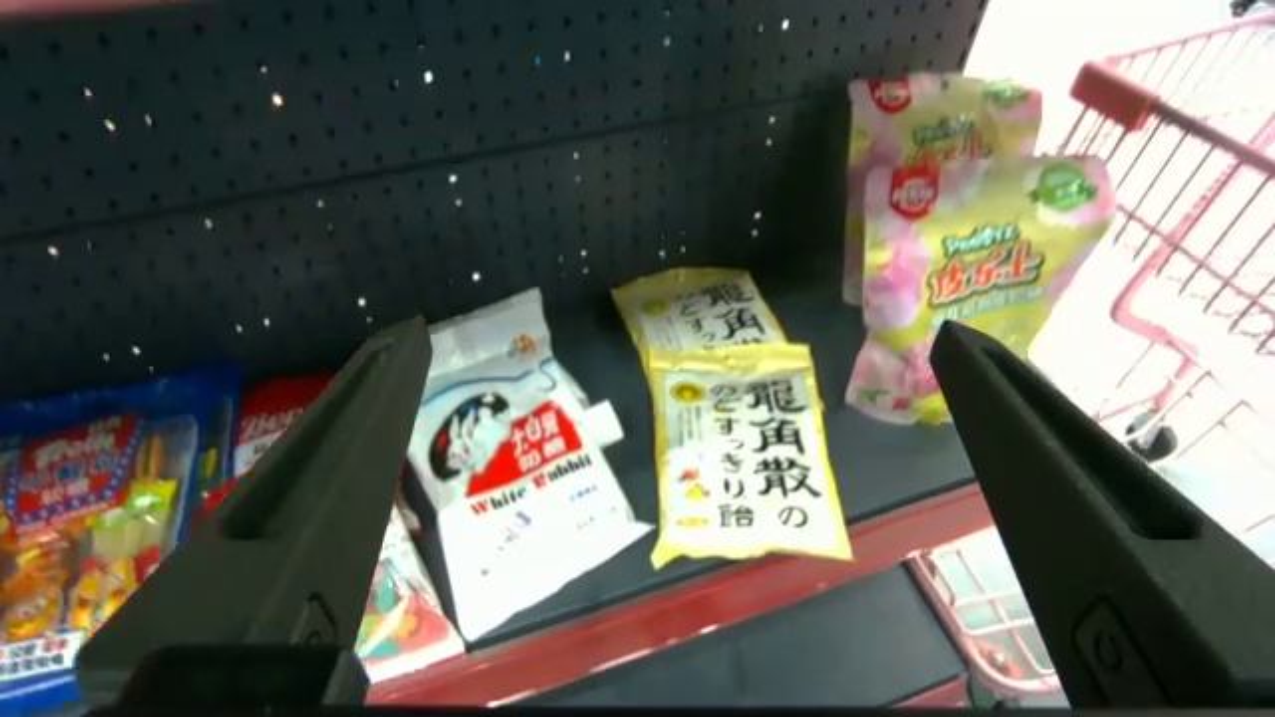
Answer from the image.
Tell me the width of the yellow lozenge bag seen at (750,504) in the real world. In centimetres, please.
~12 centimeters

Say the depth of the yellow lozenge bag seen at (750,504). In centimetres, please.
~44 centimeters

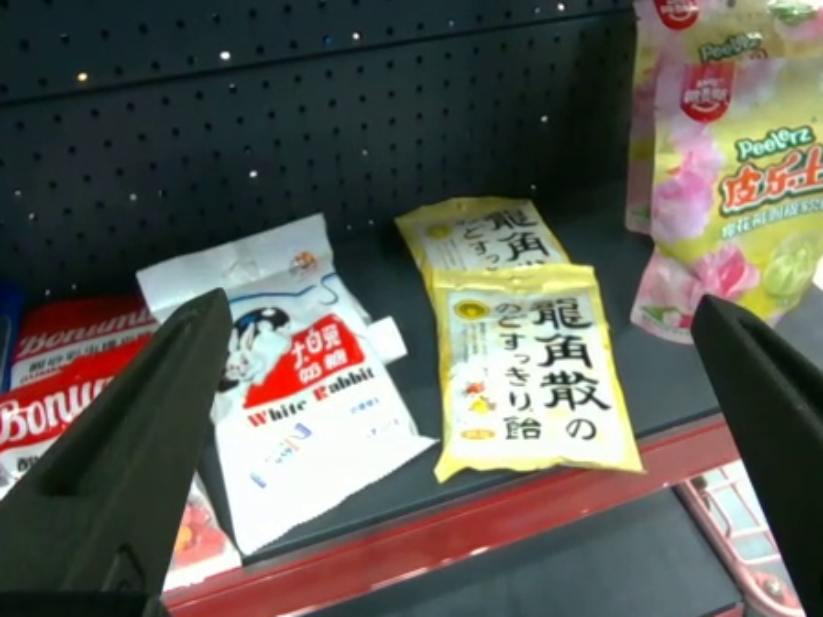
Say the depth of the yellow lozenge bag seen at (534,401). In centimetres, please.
~40 centimeters

